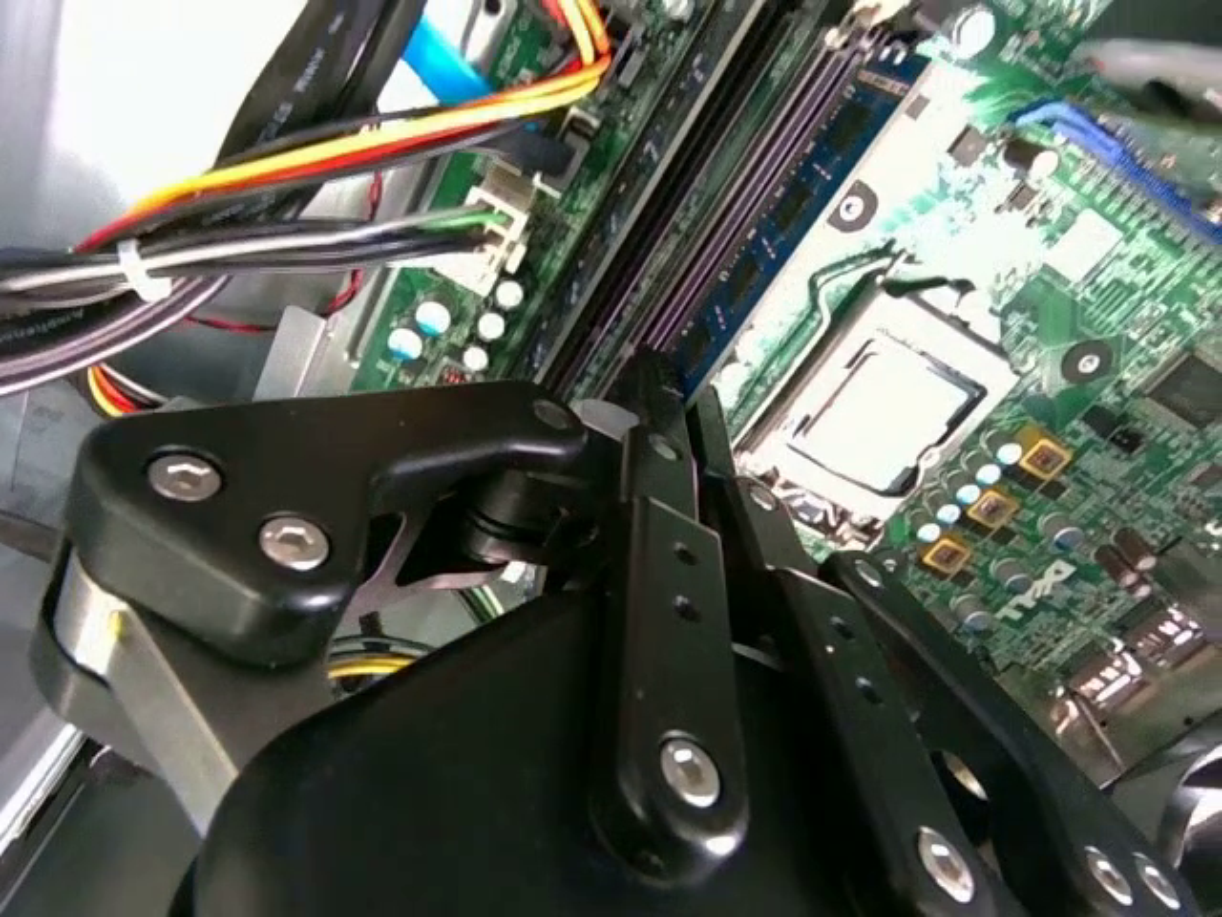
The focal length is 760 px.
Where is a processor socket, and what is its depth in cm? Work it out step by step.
Location: (902, 381)
Endpoints: (810, 496), (951, 316)
Size in the image = sqrt((951 - 810)**2 + (496 - 316)**2) = 229 px
Physical size ~ 5.6 cm
Distance = focal length * physical size / size in the image = 760 * 5.6 / 229 = 18.6 cm
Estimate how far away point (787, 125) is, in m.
0.152
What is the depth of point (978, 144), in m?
0.155
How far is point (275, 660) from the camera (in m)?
0.071
